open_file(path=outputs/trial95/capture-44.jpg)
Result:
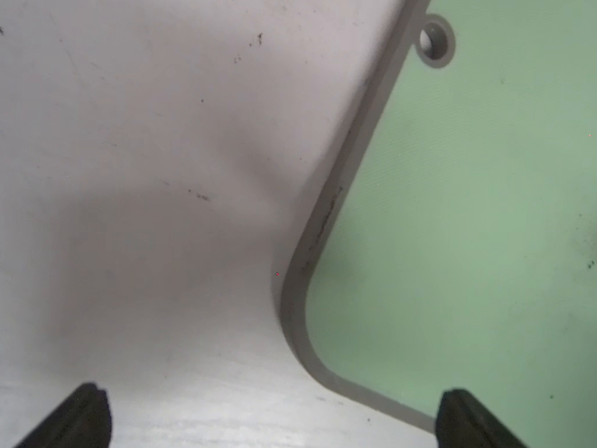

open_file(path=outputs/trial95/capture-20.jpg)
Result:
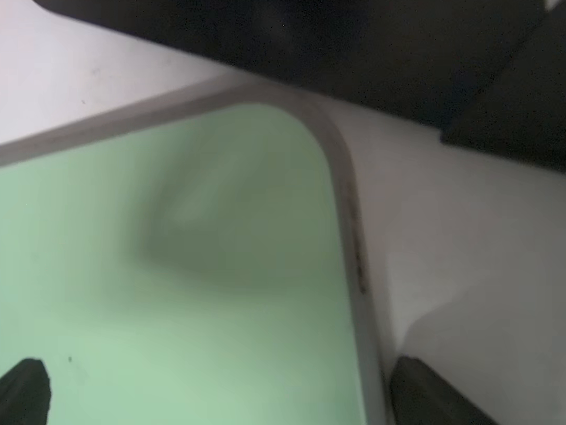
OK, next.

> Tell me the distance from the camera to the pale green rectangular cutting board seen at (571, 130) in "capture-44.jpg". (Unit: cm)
Around 17.3 centimeters.
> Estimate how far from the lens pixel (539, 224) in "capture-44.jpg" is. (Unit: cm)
Looks like 16.9 centimeters.
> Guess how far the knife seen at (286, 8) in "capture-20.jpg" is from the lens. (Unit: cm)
10.1 centimeters, roughly.
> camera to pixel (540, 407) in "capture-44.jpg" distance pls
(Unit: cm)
Roughly 17.7 centimeters from the viewpoint.
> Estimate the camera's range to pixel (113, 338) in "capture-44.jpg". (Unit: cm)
Pixel (113, 338) in "capture-44.jpg" sits about 11.4 centimeters away.
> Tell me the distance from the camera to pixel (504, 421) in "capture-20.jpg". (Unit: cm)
It's roughly 10.6 centimeters from the lens.
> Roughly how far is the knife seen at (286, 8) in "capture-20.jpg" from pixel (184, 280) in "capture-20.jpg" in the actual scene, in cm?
That's roughly 8.9 centimeters.
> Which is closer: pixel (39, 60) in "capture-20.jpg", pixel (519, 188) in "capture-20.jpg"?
Pixel (519, 188) in "capture-20.jpg", by the look of it.
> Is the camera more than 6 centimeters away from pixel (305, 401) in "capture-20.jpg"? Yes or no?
yes
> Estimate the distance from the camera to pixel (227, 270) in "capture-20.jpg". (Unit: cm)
About 11.9 centimeters.
